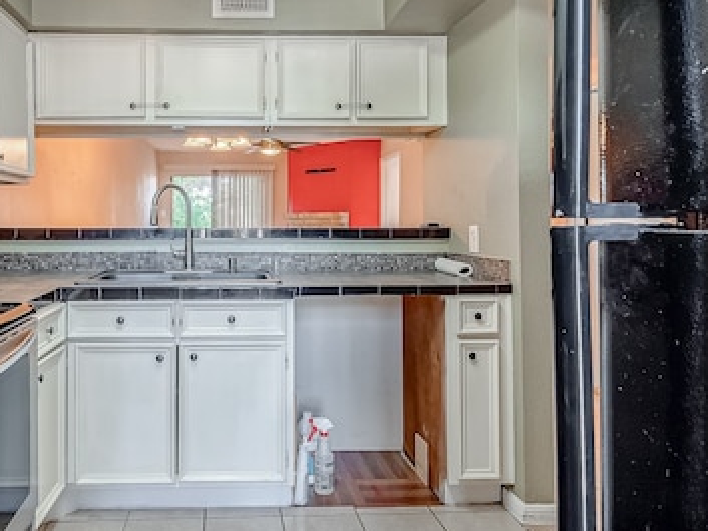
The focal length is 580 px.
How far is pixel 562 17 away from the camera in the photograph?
56 centimetres

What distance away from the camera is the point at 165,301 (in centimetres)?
226

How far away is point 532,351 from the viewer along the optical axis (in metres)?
2.39

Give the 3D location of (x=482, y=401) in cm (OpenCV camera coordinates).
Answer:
(51, 55, 247)

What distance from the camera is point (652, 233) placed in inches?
21.2

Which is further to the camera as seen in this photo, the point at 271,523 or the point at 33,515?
the point at 271,523

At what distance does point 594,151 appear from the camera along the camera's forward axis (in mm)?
572

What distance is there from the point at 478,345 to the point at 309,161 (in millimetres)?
4961

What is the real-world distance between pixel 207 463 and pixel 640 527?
2027mm

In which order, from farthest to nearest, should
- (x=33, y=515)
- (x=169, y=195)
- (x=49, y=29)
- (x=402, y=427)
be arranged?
1. (x=169, y=195)
2. (x=402, y=427)
3. (x=49, y=29)
4. (x=33, y=515)

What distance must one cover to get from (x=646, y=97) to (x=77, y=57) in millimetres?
2783

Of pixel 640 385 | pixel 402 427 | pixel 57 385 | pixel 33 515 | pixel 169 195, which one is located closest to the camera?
pixel 640 385

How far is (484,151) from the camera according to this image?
101 inches

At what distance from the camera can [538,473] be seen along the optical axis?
7.91 ft

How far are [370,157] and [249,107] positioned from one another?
3085 mm

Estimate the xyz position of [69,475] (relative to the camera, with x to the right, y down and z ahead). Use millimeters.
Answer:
(-1120, 823, 2229)

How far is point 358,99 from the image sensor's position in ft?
9.25

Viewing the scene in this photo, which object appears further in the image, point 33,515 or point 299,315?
point 299,315

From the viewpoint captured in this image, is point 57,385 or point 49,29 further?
point 49,29

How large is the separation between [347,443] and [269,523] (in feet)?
2.72

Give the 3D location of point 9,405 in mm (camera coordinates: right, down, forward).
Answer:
(-959, 389, 1552)

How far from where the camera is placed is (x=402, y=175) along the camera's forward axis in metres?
4.03

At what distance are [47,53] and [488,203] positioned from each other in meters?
2.18
